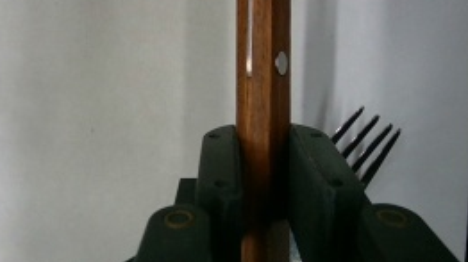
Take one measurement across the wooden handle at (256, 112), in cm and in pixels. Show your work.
True size ≈ 1.2 cm
Edges: (236, 112), (288, 112)
Size in pixels = 288 - 236 = 52 px
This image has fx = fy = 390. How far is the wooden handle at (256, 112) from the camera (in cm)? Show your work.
Distance from the camera = focal length × true size / size in pixels = 390 × 1.2 / 52 = 9.0 cm
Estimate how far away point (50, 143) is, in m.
0.162
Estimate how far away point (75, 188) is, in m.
0.160
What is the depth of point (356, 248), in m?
0.067
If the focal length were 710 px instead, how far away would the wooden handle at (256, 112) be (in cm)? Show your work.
Distance from the camera = focal length × true size / size in pixels = 710 × 1.2 / 52 = 16.4 cm
